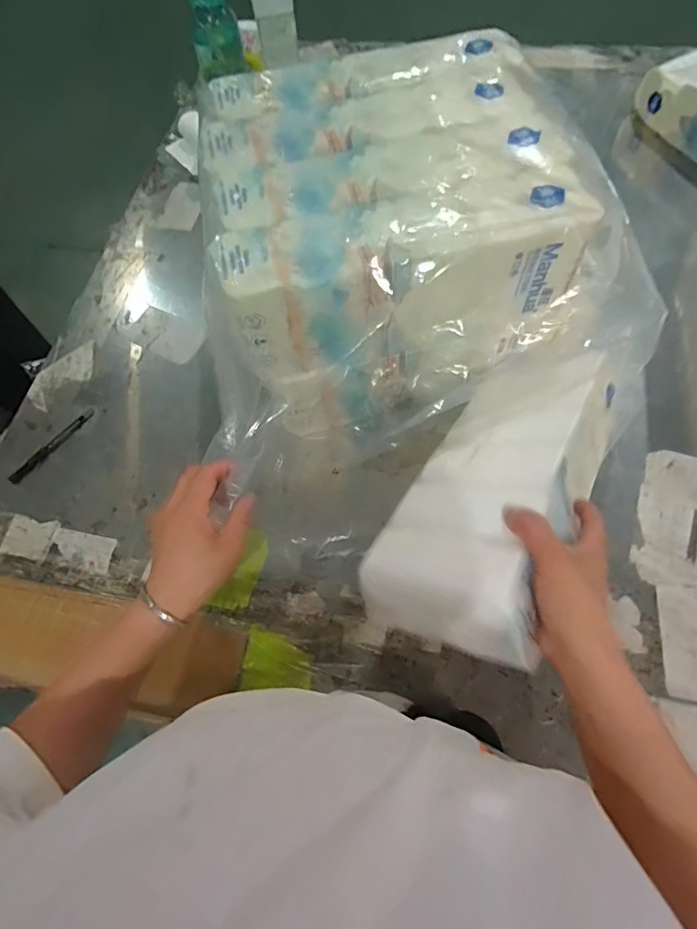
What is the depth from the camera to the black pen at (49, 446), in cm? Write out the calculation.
Edges: (11, 483), (91, 409)
Physical size parallel to the image plane ≈ 16.1 cm
Size in the image = √((91 − 11)² + (483 − 409)²) = 109 px
Focal length ≈ 460 px
Distance = focal length × physical size / size in the image = 460 × 16.1 / 109 = 67.9 cm
